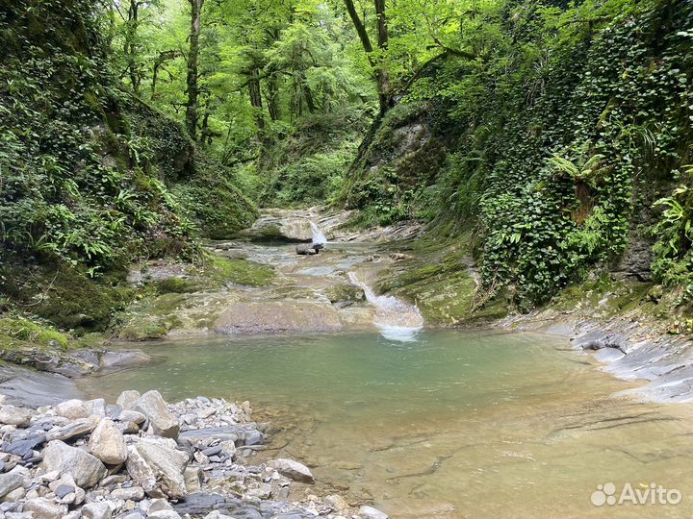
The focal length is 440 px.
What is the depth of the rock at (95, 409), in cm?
385.7
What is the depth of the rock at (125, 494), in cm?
278.9
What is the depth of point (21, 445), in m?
3.010
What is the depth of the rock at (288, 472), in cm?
345.9
